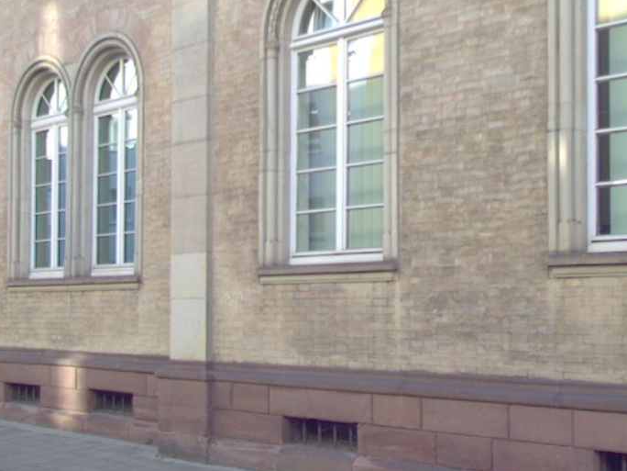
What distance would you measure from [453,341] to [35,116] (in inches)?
285

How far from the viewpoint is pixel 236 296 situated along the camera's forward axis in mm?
8607

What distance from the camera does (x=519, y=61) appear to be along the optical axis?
6.86m

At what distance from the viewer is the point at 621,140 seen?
7078mm

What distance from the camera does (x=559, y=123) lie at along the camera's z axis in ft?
21.7

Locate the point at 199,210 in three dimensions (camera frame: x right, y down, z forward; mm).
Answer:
(-1118, -232, 8861)

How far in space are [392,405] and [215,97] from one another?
3.49 m

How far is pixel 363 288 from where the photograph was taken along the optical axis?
7.64 metres

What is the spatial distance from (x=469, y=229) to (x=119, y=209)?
16.4ft

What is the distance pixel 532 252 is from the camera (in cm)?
668

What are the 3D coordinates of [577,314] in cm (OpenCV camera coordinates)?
(183, 54, 646)

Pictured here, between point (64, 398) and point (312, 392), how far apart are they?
4.10 metres

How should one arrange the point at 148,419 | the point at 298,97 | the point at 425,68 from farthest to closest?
the point at 148,419
the point at 298,97
the point at 425,68

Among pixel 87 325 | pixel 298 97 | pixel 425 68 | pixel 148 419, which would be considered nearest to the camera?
pixel 425 68

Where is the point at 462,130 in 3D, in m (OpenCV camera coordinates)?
(1.12, -0.77, 7.09)

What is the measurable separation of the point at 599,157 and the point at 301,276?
8.86 ft

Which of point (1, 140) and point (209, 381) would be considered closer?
point (209, 381)

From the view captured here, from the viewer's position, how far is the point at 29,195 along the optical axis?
39.1 feet

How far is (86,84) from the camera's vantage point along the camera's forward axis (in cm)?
1105

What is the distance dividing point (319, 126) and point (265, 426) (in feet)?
9.35

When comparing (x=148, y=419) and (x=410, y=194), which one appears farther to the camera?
(x=148, y=419)

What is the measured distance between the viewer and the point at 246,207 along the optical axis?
857 cm

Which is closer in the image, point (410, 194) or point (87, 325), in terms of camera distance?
point (410, 194)
